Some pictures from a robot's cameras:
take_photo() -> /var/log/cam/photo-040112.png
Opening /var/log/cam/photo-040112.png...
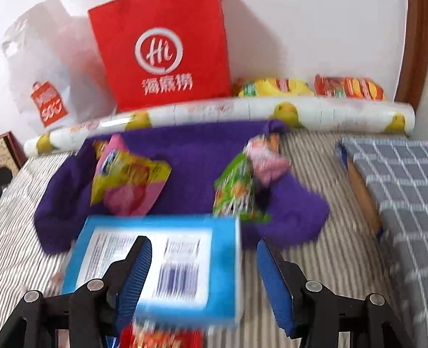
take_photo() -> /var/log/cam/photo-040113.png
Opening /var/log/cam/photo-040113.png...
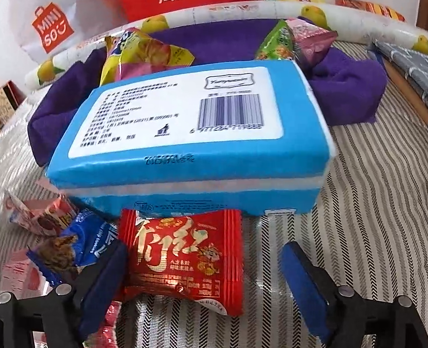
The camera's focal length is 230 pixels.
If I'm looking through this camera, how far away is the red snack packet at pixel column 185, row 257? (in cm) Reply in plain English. The depth is 10.3 centimetres.
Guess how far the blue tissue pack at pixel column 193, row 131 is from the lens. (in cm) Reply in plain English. The depth is 10.2 centimetres.
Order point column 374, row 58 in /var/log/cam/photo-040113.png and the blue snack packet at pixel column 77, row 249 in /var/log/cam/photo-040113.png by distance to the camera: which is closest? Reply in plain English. Pretty sure it's the blue snack packet at pixel column 77, row 249 in /var/log/cam/photo-040113.png.
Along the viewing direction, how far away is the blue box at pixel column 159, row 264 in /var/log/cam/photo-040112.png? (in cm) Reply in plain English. Looks like 16.4 centimetres.
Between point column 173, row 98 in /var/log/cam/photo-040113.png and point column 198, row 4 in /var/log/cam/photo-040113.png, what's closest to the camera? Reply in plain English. Point column 173, row 98 in /var/log/cam/photo-040113.png, I think.
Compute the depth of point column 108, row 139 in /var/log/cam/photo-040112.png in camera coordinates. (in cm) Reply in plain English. Maybe 38.3 centimetres.
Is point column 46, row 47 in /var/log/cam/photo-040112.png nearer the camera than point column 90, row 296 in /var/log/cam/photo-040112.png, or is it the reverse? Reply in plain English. Point column 90, row 296 in /var/log/cam/photo-040112.png is nearer the lens.
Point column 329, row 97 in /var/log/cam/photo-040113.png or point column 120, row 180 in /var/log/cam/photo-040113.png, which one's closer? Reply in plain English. Point column 120, row 180 in /var/log/cam/photo-040113.png is closest.
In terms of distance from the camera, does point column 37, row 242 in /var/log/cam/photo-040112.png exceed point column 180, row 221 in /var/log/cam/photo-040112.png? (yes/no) Yes.
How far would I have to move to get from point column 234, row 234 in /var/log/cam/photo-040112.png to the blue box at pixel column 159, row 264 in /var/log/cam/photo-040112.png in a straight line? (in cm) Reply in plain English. Straight line: 6.3 centimetres.
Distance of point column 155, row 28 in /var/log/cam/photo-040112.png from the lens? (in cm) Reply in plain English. That's 31.2 centimetres.
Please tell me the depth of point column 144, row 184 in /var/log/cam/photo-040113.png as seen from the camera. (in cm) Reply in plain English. Somewhere near 11.1 centimetres.
